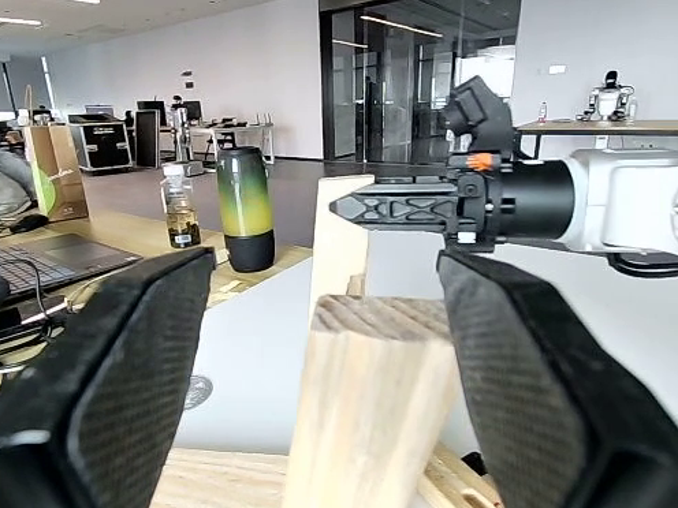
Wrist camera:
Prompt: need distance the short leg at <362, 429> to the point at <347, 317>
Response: Approximately 33 mm.

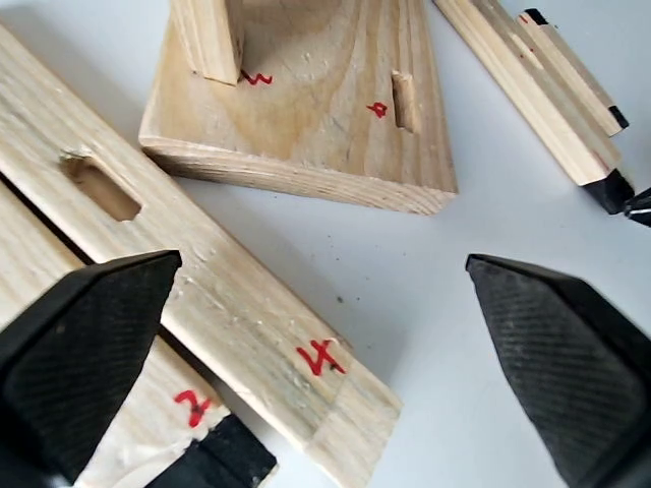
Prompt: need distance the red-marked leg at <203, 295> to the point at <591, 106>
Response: Approximately 319 mm.

